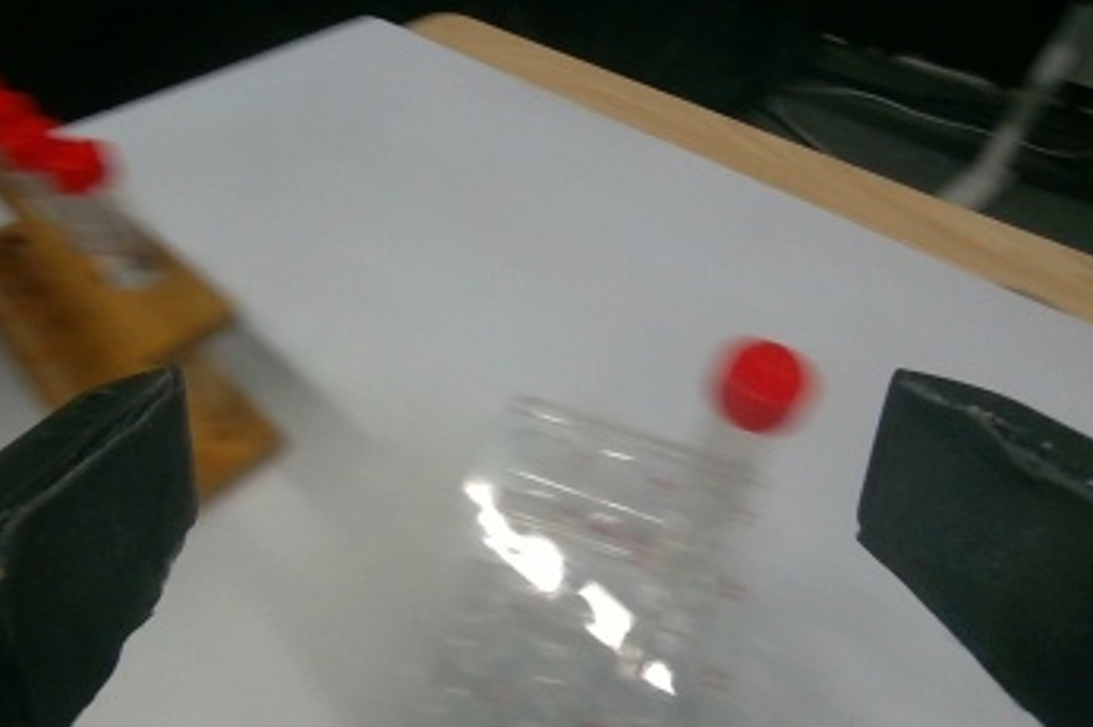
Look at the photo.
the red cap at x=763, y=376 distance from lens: 15.5 cm
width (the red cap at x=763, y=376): 1.9 cm
